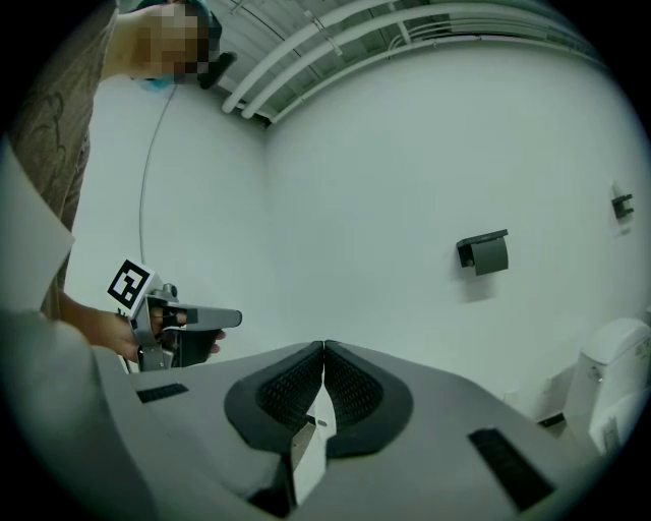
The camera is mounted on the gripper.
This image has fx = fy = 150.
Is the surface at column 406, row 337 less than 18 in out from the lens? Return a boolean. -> False
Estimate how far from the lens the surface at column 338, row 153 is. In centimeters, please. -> Somewhere near 79.8 cm.
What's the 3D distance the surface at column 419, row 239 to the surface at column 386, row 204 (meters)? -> I get 0.221 m.
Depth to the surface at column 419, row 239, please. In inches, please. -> 22.9 in.
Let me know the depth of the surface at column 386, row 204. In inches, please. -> Around 25.9 in.
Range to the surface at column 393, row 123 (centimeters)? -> That's 62.6 cm.
